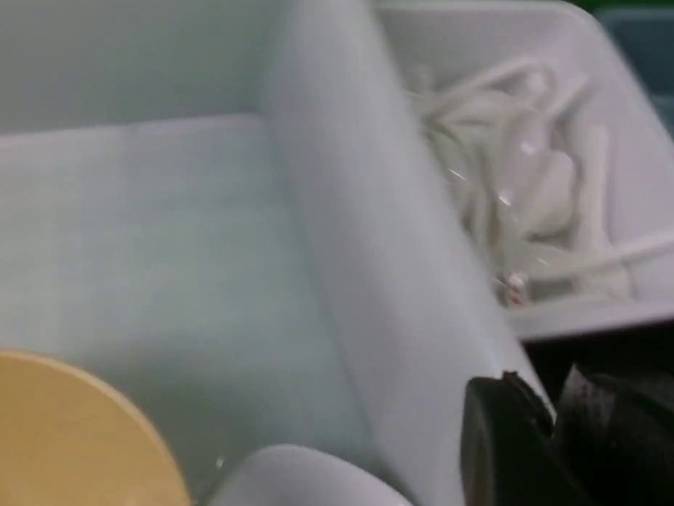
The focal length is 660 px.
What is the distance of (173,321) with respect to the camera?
43.9 cm

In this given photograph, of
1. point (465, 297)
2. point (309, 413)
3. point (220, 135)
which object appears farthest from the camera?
point (220, 135)

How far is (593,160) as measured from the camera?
51.7 cm

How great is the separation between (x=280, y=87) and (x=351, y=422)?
25.5cm

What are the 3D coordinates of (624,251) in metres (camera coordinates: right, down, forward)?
(0.200, -0.001, 0.476)

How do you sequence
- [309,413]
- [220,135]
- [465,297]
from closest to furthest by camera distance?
[465,297] < [309,413] < [220,135]

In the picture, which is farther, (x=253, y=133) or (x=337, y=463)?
(x=253, y=133)

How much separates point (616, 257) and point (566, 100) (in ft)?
0.441

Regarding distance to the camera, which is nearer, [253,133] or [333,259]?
[333,259]

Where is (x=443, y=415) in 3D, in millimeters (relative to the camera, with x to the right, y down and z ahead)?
(53, 82, 336)

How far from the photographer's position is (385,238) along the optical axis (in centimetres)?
37.3

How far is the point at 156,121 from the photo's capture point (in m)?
0.527

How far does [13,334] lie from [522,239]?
364mm

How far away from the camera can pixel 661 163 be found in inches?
18.61

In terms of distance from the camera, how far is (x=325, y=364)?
0.439 metres

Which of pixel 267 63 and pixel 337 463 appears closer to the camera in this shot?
pixel 337 463

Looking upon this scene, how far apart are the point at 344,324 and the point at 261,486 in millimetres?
120

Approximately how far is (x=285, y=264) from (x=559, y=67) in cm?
28.3

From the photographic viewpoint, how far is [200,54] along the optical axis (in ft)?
1.592

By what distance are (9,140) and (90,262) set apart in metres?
0.128

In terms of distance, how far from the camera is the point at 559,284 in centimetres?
47.9

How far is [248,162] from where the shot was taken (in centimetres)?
52.5

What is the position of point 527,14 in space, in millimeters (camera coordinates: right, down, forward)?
(153, -193, 547)
